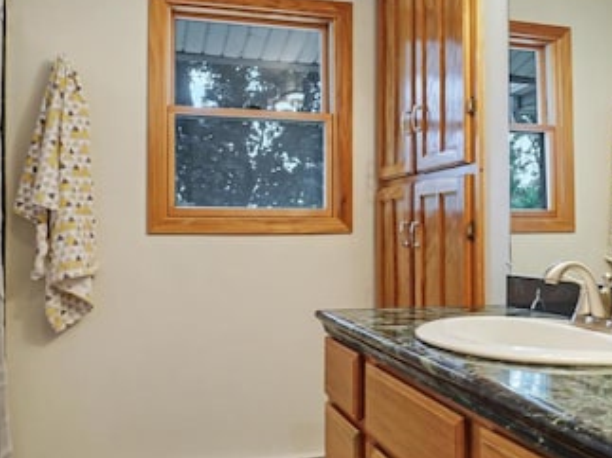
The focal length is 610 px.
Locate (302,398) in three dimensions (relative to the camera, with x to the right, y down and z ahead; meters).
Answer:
(-0.01, 0.72, 2.59)

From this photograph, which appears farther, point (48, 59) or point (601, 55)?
point (48, 59)

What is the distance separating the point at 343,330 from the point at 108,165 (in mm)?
1362

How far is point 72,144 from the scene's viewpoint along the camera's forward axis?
2248 millimetres

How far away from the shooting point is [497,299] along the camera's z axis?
188 centimetres

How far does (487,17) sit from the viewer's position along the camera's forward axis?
6.15ft

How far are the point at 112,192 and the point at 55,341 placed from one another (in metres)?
0.61

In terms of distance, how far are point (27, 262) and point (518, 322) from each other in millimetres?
1838

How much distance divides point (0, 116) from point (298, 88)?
46.5 inches

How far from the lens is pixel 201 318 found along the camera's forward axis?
2.52 metres

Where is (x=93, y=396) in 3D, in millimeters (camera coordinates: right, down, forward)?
(-820, 651, 2411)

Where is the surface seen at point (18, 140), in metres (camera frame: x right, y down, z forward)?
(-1.09, -0.34, 2.37)

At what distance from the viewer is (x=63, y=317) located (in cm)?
231

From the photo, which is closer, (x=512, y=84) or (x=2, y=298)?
(x=512, y=84)

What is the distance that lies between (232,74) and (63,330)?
124 centimetres

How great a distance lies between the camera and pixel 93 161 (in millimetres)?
2413

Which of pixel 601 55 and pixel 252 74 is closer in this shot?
pixel 601 55

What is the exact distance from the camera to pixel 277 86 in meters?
2.68

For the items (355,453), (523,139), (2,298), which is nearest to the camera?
(355,453)

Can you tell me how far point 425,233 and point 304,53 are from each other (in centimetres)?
105

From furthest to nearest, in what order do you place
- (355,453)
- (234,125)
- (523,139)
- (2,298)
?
(234,125), (2,298), (523,139), (355,453)

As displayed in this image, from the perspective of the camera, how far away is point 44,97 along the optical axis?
236 cm

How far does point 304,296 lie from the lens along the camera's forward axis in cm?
261
